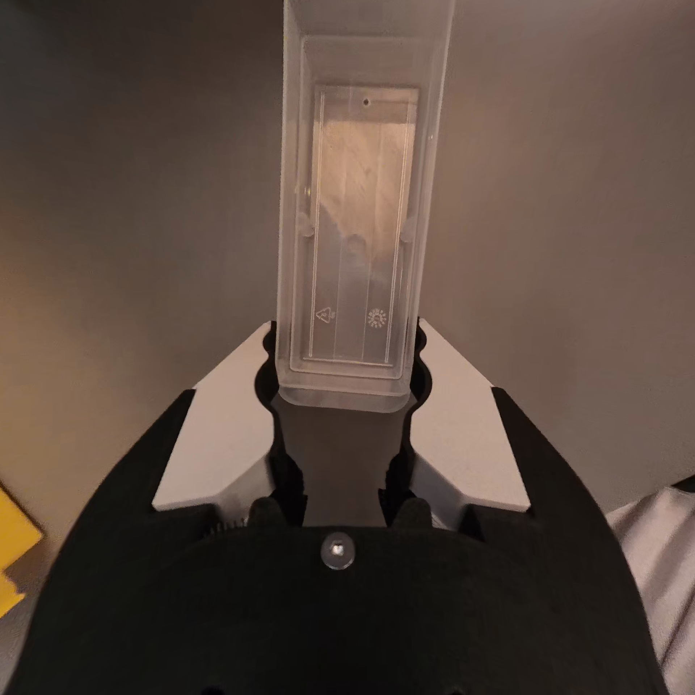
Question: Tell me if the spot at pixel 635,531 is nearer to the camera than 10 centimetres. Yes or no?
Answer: No

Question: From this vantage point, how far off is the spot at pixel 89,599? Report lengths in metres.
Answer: Roughly 0.048 metres

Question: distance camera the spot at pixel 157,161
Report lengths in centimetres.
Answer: Roughly 14.4 centimetres

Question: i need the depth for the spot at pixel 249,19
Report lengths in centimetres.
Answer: Roughly 13.2 centimetres

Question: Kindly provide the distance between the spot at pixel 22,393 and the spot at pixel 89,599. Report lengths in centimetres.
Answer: Roughly 18.7 centimetres

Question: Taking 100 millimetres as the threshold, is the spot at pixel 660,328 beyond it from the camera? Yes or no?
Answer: Yes

